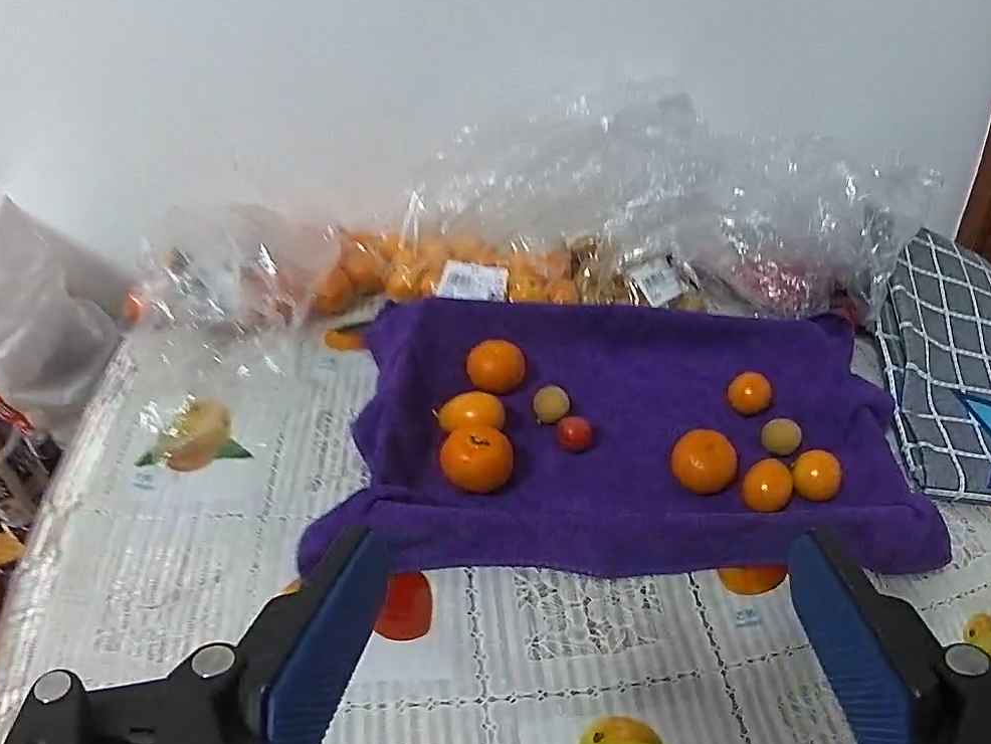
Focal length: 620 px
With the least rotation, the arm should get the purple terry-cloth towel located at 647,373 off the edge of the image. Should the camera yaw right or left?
left

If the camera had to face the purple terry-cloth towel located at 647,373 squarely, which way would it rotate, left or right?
right

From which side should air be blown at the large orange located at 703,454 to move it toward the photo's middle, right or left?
right

